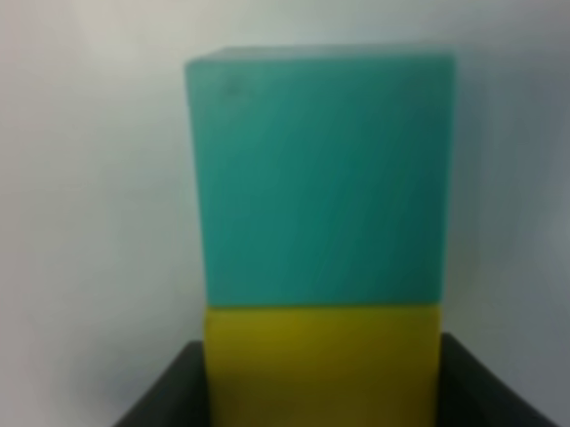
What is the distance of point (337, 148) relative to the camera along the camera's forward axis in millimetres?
98

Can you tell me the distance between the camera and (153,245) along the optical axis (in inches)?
5.44

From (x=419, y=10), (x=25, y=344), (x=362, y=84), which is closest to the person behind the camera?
(x=362, y=84)

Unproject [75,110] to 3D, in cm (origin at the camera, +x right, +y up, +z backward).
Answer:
(-4.6, 2.2, -13.0)

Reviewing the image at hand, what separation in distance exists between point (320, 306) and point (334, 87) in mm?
39

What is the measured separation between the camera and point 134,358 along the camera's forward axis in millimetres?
145

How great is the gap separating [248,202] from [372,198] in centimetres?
2.1

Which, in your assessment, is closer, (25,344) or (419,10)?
(419,10)

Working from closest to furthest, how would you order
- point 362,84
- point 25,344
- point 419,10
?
point 362,84 → point 419,10 → point 25,344

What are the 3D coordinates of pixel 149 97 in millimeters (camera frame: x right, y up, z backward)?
(-29, 25, -129)

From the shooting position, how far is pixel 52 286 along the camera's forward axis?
0.463ft

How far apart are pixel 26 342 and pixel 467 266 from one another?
0.107 m

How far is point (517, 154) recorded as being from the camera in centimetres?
13.1

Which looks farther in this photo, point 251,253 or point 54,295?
point 54,295

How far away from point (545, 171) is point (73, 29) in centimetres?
10.6

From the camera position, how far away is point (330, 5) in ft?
0.404

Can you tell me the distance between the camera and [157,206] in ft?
0.445

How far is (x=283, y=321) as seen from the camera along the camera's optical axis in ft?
0.349

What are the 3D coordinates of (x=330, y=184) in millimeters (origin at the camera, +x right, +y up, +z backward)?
(8, 5, -100)

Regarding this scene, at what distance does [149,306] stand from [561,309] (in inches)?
3.88

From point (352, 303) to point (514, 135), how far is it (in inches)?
2.21

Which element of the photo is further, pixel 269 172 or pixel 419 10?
pixel 419 10

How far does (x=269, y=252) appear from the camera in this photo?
0.338 feet
